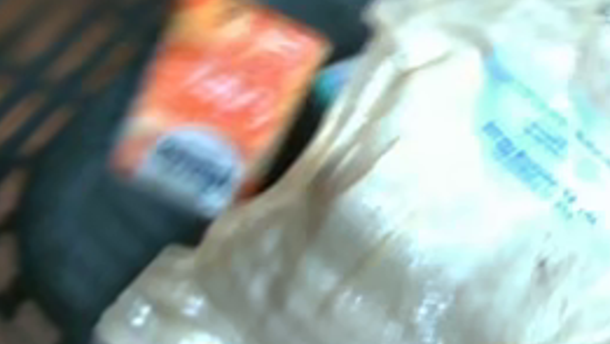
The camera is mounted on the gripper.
### From the camera's point of view, which is nearer: the spot at pixel (463, 221) or the spot at pixel (129, 136)?
the spot at pixel (463, 221)

### If I'm looking through this camera, how far away is the spot at pixel (283, 129) (mm)?
279 mm

### How far is the spot at pixel (326, 19) from where the picture was taken (mm)?
305 mm

### What distance is the spot at pixel (517, 183) from the camera at (mm)?
214 mm

